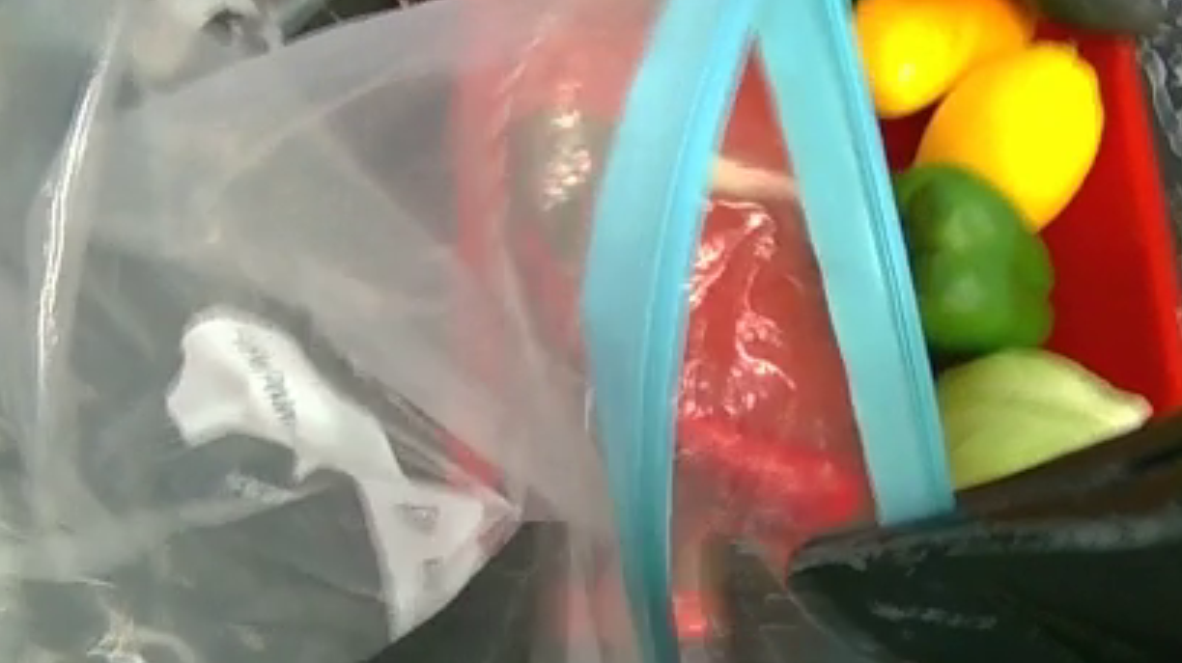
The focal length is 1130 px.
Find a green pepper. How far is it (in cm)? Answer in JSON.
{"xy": [974, 253], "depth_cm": 41.7}
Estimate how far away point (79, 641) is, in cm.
32.8
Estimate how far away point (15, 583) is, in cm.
32.7
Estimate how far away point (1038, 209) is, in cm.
46.0
